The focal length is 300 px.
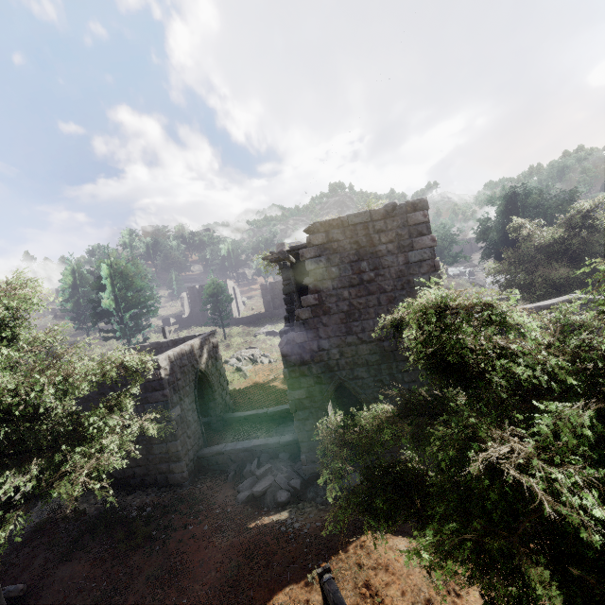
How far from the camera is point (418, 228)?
10.3m

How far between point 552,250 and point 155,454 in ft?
80.7

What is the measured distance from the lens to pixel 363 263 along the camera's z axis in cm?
1056

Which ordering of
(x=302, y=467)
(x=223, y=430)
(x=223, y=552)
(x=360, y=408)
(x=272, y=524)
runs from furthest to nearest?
1. (x=360, y=408)
2. (x=223, y=430)
3. (x=302, y=467)
4. (x=272, y=524)
5. (x=223, y=552)

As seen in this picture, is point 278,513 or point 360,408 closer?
point 278,513

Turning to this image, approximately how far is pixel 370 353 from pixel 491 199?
3061 cm

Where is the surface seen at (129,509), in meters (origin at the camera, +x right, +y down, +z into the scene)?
(-6.22, 7.41, 10.85)

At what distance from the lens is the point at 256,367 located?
24.8 m

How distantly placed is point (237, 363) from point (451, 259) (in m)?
29.7

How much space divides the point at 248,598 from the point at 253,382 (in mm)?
14847

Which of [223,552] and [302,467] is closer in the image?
[223,552]

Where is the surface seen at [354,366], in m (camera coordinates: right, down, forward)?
(1.86, 2.30, 10.91)

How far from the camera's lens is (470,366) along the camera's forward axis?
14.3 feet

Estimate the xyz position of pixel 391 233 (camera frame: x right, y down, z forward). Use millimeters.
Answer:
(3066, -2352, 10383)

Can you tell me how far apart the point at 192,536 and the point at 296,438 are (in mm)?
4753

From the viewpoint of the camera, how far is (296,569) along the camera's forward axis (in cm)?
794

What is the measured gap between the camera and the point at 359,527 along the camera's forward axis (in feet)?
29.2

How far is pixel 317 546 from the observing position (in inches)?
336

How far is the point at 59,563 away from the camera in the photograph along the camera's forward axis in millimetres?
8867

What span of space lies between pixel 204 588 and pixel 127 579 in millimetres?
2276

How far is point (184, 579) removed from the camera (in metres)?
8.03

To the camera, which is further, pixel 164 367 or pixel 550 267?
pixel 550 267

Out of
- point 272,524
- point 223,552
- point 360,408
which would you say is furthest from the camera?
point 360,408
